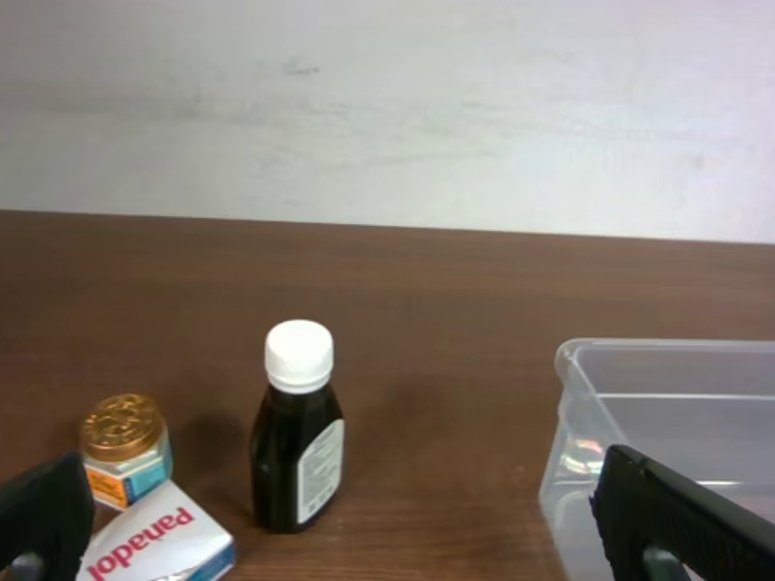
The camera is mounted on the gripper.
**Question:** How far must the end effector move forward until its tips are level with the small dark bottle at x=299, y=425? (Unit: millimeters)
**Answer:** 114 millimeters more.

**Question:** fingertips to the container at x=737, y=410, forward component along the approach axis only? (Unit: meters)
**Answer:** Still 0.155 meters.

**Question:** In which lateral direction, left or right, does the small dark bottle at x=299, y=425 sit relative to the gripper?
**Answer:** left

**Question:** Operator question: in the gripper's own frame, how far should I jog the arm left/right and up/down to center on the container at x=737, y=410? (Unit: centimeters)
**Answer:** To line the gripper up with the container at x=737, y=410 in its own frame, it should move 21.2 centimeters right and 11.1 centimeters down.

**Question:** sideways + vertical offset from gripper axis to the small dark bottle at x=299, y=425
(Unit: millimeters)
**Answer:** It's 22 millimeters left and 85 millimeters down in the gripper's frame.

